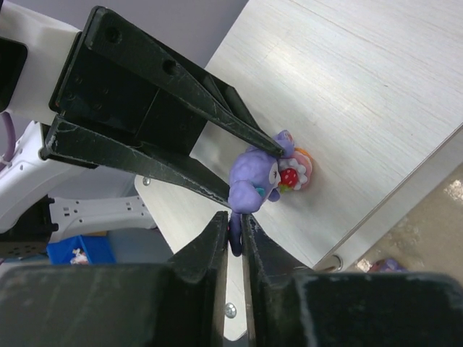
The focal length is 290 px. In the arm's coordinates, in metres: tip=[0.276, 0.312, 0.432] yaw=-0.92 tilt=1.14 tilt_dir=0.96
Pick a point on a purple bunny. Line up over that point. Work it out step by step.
Purple bunny: pixel (255, 175)
Going straight down, the gripper lands at: (291, 216)
Gap right in the picture ≈ 0.004 m
Gap up in the picture ≈ 0.022 m
Picture right, in the arm's axes = (cos(yaw), sin(yaw)) = (cos(-0.92), sin(-0.92)) = (0.606, -0.796)
Picture up, in the arm's axes = (-sin(yaw), cos(yaw)) = (0.796, 0.606)
Move = gap right × picture right + gap up × picture up = 0.004 × (0.606, -0.796) + 0.022 × (0.796, 0.606) = (0.020, 0.010) m
Target = tip + move = (0.276, 0.312) + (0.020, 0.010) = (0.296, 0.322) m
Distance to move = √(0.020² + 0.010²) = 0.022 m
Lined up before moving (within 0.02 m)? 0.022 ≥ 0.02, so no
